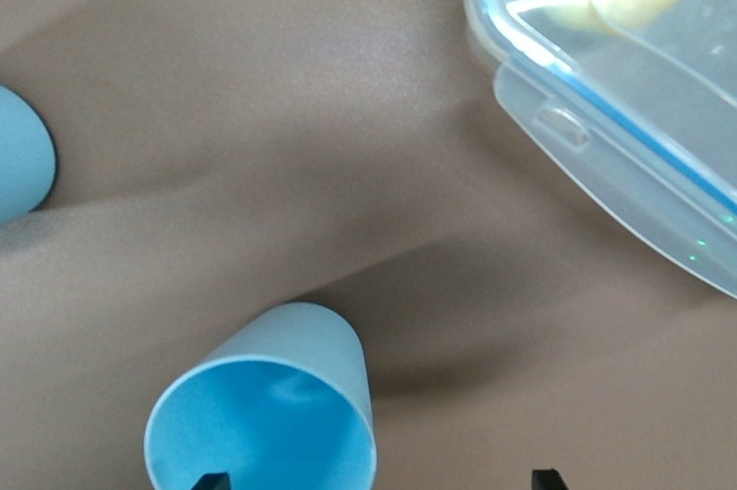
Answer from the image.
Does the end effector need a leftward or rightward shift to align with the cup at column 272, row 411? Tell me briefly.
Should be left.
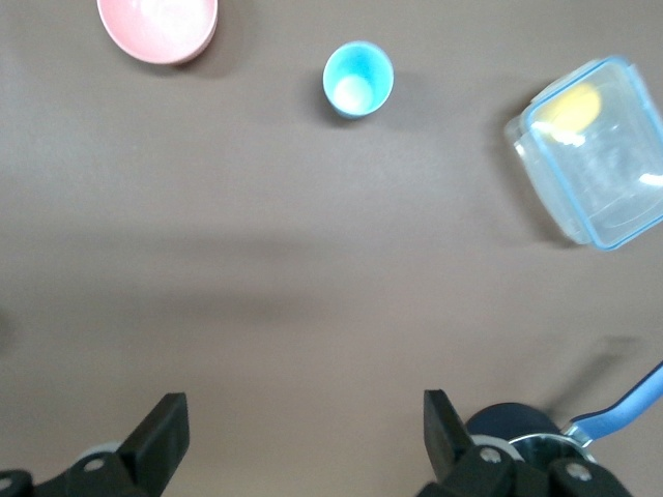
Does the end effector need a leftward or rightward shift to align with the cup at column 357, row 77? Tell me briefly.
Should be right.
